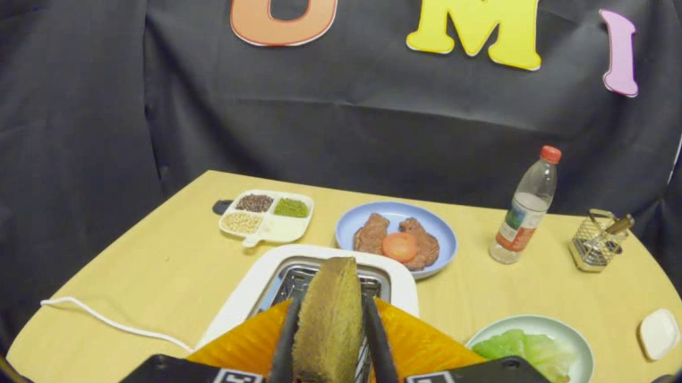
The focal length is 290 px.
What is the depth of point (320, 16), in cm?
61.7
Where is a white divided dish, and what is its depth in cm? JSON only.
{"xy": [279, 229], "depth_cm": 48.3}
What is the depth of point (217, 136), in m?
0.768
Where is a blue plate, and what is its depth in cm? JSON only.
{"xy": [394, 211], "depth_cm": 55.7}
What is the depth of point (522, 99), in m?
0.615
